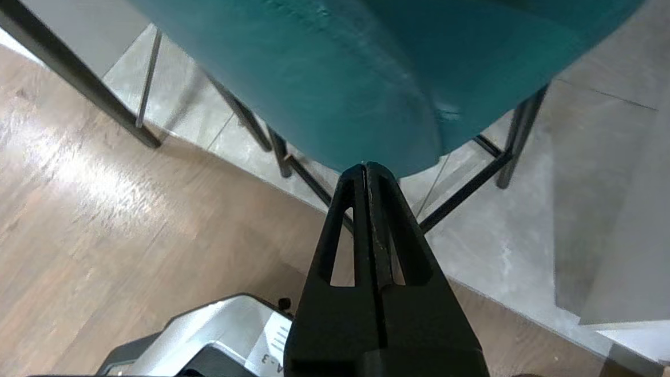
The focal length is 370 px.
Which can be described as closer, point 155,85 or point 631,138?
point 631,138

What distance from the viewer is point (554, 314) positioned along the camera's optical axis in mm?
768

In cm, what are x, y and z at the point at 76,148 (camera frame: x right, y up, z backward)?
(-80.4, 12.5, -113.8)

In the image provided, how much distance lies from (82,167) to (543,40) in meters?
1.236

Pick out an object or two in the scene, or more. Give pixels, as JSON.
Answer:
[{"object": "teal shell", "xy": [339, 67]}]

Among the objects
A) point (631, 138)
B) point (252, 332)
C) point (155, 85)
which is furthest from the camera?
point (155, 85)

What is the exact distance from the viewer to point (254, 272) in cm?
90.5

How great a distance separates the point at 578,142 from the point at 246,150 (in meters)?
0.857

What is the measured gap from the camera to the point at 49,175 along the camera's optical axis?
3.666 feet

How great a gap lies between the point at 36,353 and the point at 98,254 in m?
0.272

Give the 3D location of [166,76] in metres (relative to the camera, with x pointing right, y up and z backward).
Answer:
(-0.546, 0.364, -1.189)

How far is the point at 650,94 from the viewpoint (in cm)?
90.7

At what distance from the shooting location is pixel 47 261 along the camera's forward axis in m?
1.011

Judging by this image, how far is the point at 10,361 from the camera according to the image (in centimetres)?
92.5

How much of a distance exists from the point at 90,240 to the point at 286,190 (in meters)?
0.570

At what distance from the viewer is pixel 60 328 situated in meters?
0.935

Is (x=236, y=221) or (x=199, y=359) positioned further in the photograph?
(x=236, y=221)

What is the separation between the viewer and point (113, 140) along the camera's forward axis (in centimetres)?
112.6
